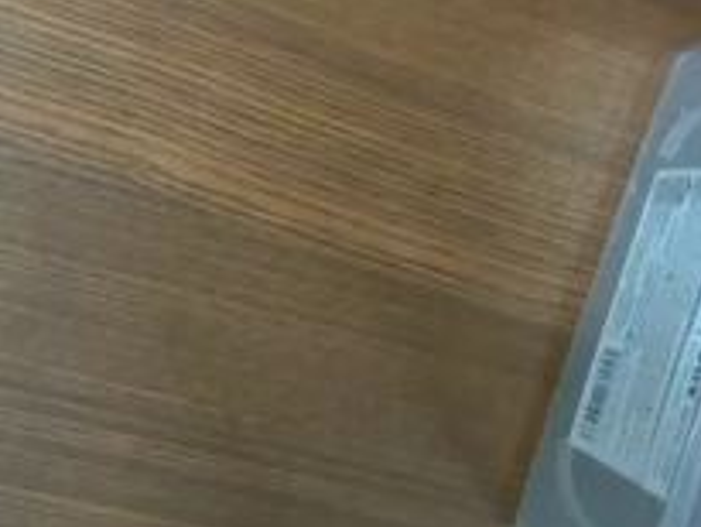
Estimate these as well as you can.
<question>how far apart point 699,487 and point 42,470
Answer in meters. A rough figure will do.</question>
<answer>Best guess: 0.17m.</answer>
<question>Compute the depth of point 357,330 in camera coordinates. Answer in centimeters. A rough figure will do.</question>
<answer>33cm from the camera.</answer>
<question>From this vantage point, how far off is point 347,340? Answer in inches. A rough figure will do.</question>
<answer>I'd estimate 13in.</answer>
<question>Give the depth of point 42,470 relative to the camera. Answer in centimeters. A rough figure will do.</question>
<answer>32cm.</answer>
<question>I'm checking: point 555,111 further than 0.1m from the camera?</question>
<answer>yes</answer>
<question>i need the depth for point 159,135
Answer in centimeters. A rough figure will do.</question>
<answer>That's 31cm.</answer>
